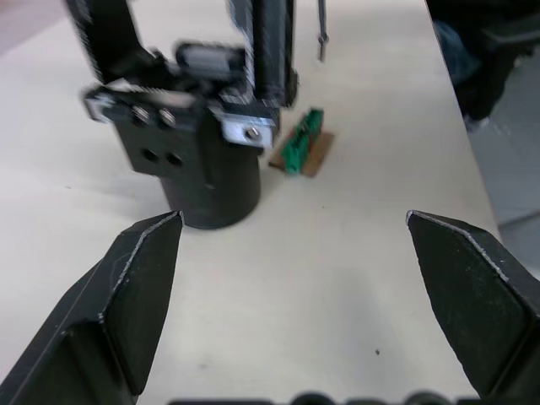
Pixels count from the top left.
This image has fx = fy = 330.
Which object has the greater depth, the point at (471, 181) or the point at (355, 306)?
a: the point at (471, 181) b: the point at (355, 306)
a

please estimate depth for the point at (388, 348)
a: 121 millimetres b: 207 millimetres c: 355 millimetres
a

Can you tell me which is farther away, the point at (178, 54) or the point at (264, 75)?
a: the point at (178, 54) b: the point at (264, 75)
a

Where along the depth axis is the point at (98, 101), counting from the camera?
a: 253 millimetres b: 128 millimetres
b

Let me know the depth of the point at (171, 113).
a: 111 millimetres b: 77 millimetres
a

